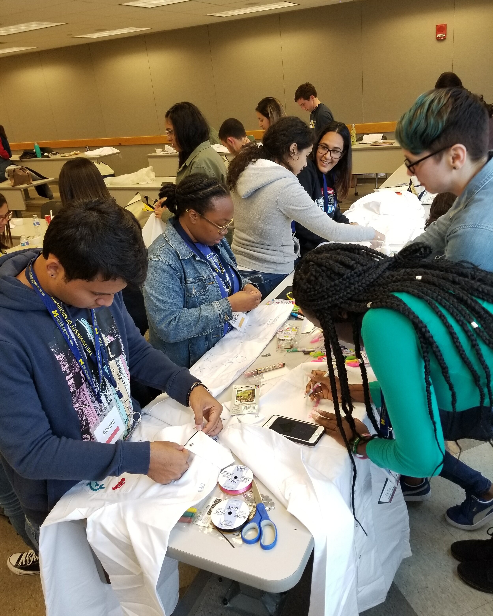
am i right that the white smartphone at (296,429) is further from camera than the point at (490,307) Answer: Yes.
What's the range from the camera to the blue lanyard at (76,336)? Answer: Its depth is about 1.45 meters.
distance from camera to the point at (32,336)? Answer: 1.36 meters, roughly.
How far into the scene is the eyeglasses at (217,226), counting from the camera? Answer: Its depth is about 1.98 meters.
